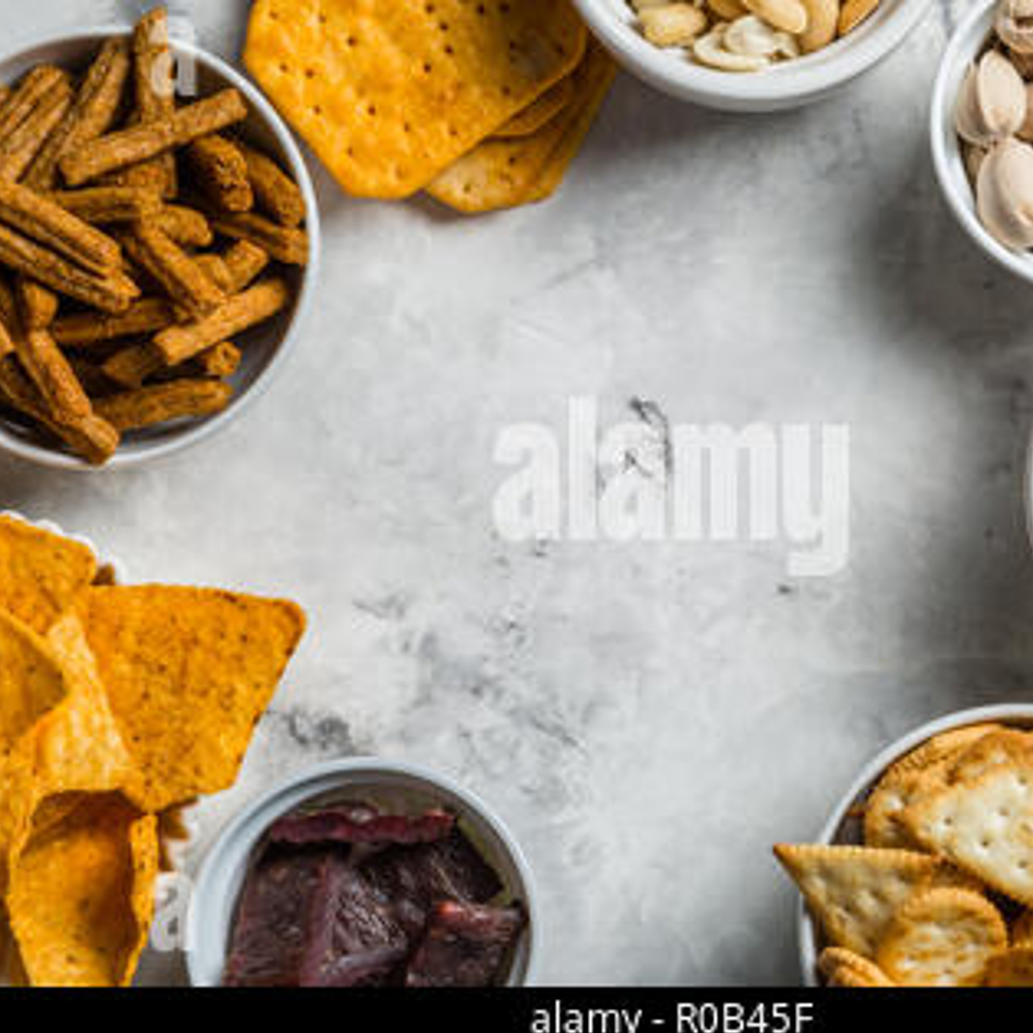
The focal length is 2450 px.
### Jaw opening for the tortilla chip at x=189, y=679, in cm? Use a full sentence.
To fit around the tortilla chip at x=189, y=679, the fingers should spread 5.2 centimeters.

